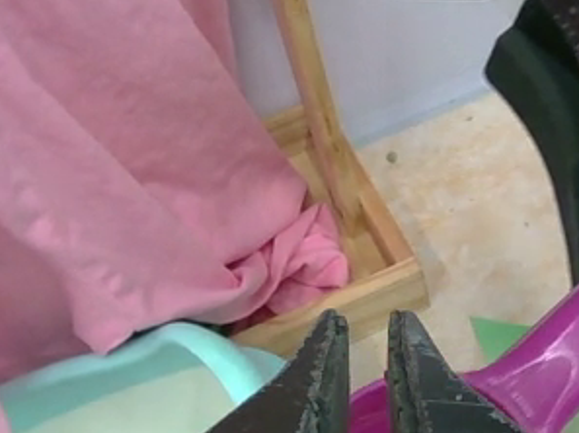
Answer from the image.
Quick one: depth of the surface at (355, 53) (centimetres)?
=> 71.4
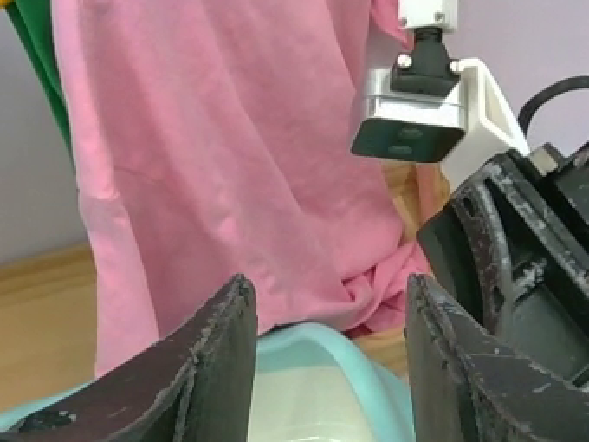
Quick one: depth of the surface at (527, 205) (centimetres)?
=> 22.1
